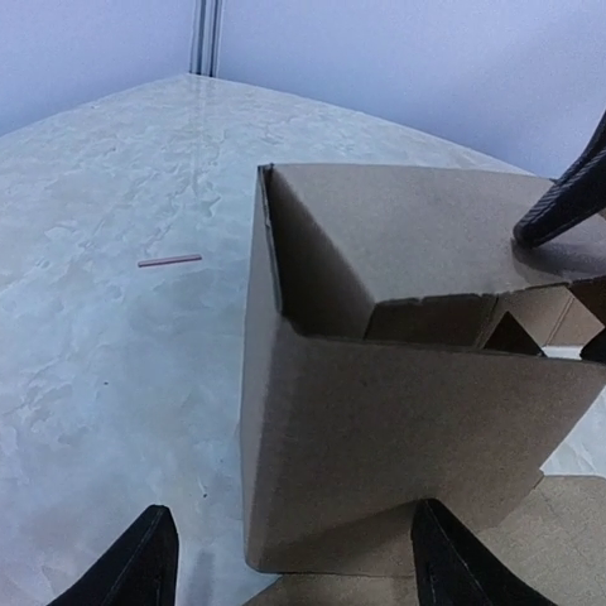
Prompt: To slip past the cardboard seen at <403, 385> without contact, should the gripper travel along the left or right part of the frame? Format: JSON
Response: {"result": "left"}

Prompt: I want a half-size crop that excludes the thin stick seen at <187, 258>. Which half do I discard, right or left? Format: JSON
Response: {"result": "left"}

